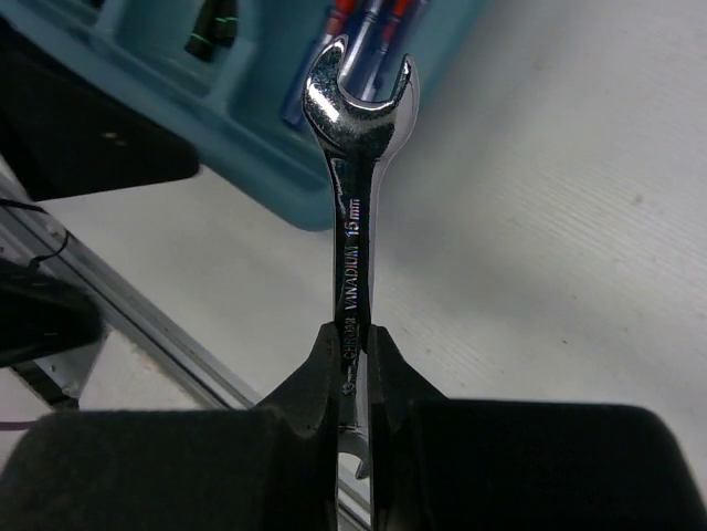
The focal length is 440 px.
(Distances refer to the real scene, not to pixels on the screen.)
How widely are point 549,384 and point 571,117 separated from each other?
16.8 cm

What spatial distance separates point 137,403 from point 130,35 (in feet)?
0.998

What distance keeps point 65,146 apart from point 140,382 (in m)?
0.272

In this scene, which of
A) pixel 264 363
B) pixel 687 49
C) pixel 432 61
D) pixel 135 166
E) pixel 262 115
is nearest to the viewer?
pixel 135 166

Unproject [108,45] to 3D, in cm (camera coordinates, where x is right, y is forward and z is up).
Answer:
(-18.2, 31.2, 16.1)

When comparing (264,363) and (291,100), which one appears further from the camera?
(264,363)

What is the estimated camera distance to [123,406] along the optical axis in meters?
0.392

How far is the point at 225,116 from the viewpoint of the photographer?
28.7 cm

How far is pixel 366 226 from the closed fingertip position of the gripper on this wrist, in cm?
4.0

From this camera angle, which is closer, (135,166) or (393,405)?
(393,405)

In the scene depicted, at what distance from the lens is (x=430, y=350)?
0.302 m

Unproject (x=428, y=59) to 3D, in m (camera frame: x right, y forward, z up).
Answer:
(0.033, 0.203, 0.098)

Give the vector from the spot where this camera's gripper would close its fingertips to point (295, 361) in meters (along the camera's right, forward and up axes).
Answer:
(-0.047, 0.189, -0.049)

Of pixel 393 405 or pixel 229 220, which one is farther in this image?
pixel 229 220

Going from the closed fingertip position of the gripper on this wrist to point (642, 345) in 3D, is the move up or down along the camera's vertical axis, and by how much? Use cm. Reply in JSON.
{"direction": "down", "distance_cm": 2.3}

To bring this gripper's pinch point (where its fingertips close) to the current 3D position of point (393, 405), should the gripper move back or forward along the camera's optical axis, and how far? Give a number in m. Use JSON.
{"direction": "back", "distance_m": 0.070}

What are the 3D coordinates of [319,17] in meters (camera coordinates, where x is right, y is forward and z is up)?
(-0.027, 0.293, 0.171)

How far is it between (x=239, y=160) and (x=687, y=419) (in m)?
0.299

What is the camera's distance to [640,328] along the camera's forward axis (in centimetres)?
25.8

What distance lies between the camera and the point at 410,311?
30.6 centimetres

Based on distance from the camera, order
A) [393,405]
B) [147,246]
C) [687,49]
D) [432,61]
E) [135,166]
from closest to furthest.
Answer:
[393,405] < [135,166] < [432,61] < [687,49] < [147,246]

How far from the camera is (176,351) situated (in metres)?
0.375

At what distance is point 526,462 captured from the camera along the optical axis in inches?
1.25

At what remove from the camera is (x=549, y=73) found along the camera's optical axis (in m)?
0.269

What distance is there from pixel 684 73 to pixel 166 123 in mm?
302

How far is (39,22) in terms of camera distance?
29.0 centimetres

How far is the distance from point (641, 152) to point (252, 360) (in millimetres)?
306
